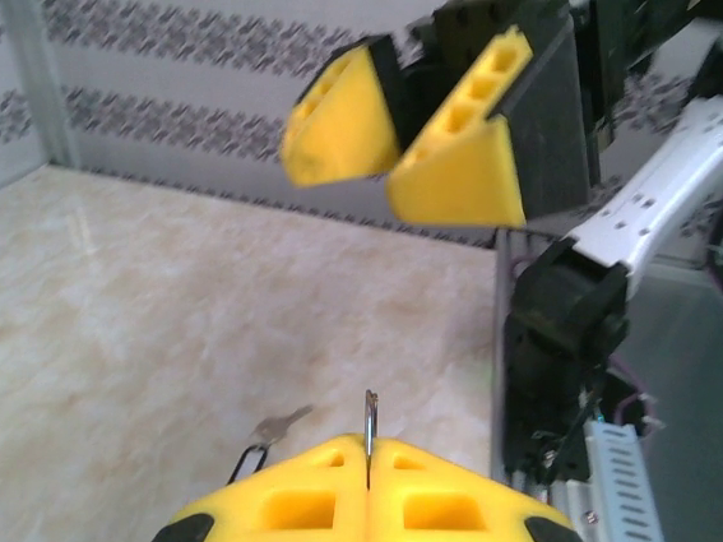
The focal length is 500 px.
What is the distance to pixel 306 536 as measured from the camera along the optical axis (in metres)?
0.060

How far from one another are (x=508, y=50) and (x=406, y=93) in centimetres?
8.3

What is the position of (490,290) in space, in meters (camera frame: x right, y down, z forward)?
(0.157, 0.023, 0.610)

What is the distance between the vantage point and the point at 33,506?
13.76 inches

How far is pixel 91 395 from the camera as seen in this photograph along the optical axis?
0.432 meters

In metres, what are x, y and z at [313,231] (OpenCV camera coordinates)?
(-0.066, -0.054, 0.687)

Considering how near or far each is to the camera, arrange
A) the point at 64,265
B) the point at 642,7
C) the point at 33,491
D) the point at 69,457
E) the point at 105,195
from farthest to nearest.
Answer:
the point at 105,195 → the point at 64,265 → the point at 69,457 → the point at 33,491 → the point at 642,7

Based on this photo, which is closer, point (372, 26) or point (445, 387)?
point (445, 387)

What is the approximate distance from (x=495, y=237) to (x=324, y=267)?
26.8cm

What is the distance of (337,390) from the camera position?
46.1 centimetres

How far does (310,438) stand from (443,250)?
343 mm

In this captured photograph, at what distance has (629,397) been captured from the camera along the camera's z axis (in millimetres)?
479

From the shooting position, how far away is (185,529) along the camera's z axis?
61 millimetres

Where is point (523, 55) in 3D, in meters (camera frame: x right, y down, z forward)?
(0.046, -0.061, 0.143)

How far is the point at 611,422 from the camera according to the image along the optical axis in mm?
463

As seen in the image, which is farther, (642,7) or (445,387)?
(445,387)

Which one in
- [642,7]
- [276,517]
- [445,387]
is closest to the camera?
[276,517]

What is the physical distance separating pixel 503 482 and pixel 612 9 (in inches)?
13.79

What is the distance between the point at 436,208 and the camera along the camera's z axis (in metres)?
0.150

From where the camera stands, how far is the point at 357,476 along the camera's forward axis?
75 mm

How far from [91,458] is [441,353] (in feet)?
1.062

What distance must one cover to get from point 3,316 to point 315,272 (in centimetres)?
32.8
